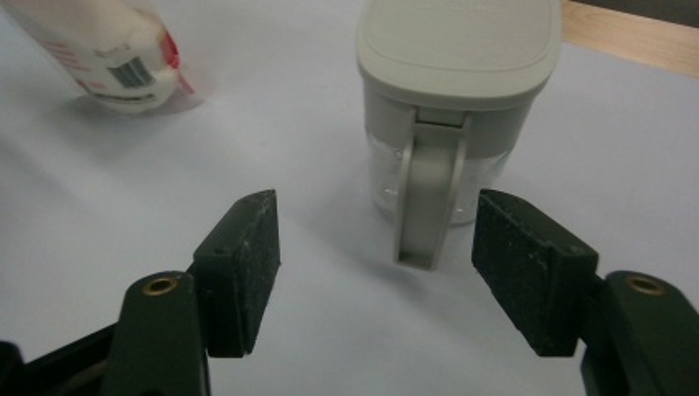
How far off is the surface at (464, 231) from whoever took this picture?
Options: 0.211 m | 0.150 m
0.211 m

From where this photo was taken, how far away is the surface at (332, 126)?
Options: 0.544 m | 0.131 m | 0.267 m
0.267 m

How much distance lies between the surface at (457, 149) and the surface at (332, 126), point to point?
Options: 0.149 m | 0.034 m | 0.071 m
0.149 m

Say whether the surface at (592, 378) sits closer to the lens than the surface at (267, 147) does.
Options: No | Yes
Yes

